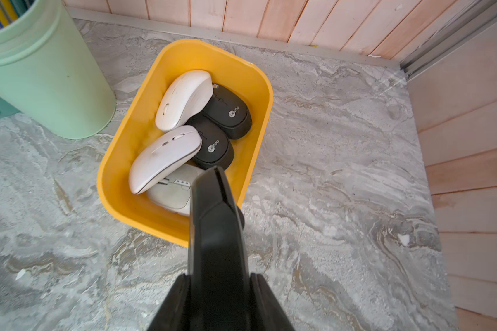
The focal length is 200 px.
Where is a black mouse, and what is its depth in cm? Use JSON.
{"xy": [226, 110], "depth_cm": 29.3}
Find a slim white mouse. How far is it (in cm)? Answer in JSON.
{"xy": [189, 93], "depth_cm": 27.0}
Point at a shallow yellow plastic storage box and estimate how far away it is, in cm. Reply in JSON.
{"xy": [187, 55], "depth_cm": 28.6}
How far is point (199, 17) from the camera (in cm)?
36.6
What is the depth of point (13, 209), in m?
0.25
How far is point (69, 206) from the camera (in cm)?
26.2
